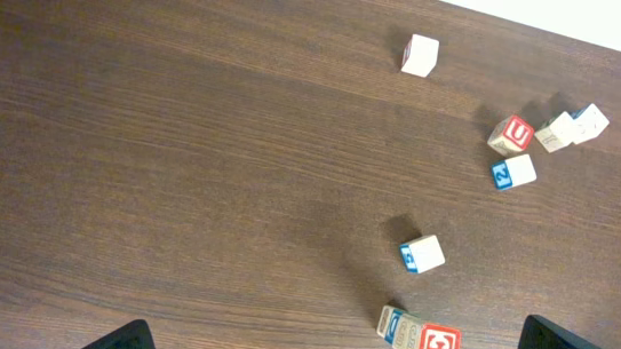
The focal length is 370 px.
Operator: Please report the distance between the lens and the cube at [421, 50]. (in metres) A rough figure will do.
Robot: Estimated at 0.41 metres.
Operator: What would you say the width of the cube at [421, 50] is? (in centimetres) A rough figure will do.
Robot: Maybe 4 centimetres.
